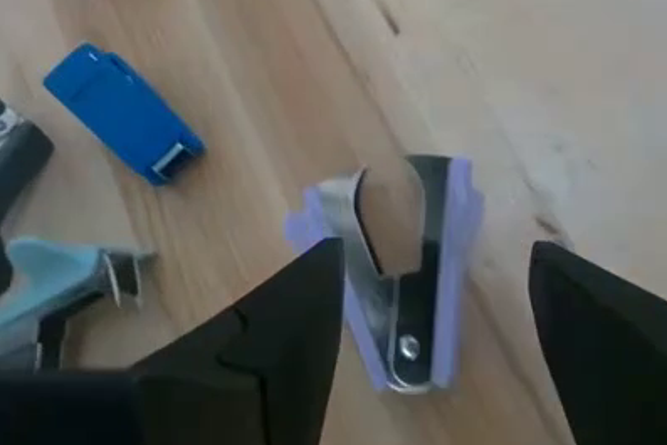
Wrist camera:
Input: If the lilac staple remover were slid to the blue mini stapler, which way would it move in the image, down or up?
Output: up
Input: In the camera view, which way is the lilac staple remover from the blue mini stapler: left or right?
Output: right
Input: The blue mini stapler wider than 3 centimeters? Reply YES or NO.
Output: NO
